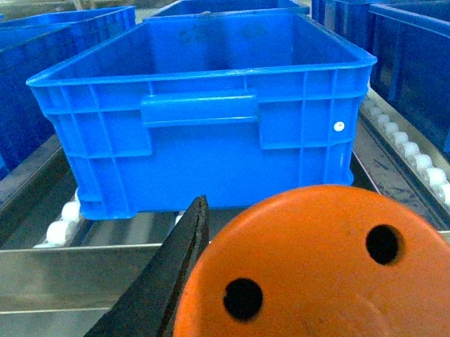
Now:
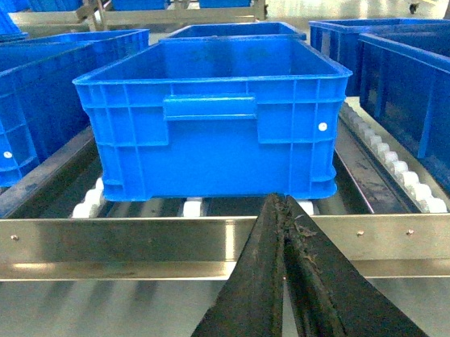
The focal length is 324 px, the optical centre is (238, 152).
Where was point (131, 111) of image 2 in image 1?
[102, 116]
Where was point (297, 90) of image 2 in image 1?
[308, 84]
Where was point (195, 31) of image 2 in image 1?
[186, 6]
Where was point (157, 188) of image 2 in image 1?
[143, 202]
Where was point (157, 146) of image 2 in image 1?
[139, 156]
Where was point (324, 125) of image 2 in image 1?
[341, 124]
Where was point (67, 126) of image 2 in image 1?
[42, 125]
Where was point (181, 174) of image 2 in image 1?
[170, 187]
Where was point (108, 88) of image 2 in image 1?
[72, 89]
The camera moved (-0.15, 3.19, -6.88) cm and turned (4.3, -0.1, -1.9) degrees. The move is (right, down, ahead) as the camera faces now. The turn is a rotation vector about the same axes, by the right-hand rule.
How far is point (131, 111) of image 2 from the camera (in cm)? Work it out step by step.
Match in image 1: (102, 116)
Lens distortion: small
With the camera's turn undone = (102, 116) rotated by (-4.3, 0.1, 1.9) degrees = (104, 136)
Disparity in x = 104 − 131 = -27 px
Pixels from centre = 104 − 238 = -134 px
Depth = (focal length × move right − pixels from centre × move ahead) ÷ disparity = (324 × (-0.15) − (-134) × (-6.88)) ÷ (-27) = (-48.6 − 921.92) ÷ (-27) = -970.52 ÷ (-27) = 35.9 cm
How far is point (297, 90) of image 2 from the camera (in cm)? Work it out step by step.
Match in image 1: (308, 84)
Lens distortion: small
With the camera's turn undone = (308, 84) rotated by (-4.3, 0.1, 1.9) degrees = (310, 111)
Disparity in y = 111 − 90 = 21 px
Pixels from centre = 111 − 152 = -41 px
Depth = (focal length × move down − pixels from centre × move ahead) ÷ disparity = (324 × 3.19 − (-41) × (-6.88)) ÷ 21 = (1033.56 − 282.08) ÷ 21 = 751.48 ÷ 21 = 35.8 cm
